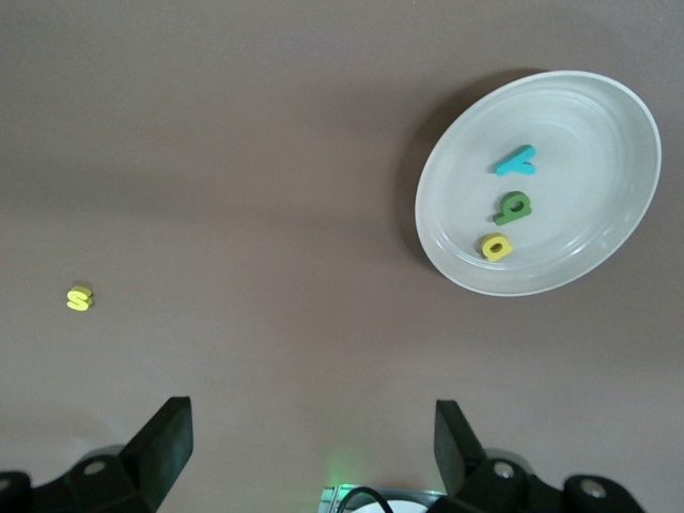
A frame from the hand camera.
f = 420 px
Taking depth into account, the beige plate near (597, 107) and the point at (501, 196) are 9.5 centimetres apart.
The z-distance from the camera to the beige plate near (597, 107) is 31.3 centimetres.
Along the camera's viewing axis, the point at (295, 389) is 48.9 centimetres out.
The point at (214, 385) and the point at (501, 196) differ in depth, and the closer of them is the point at (501, 196).
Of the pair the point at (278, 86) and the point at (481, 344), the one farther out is the point at (481, 344).
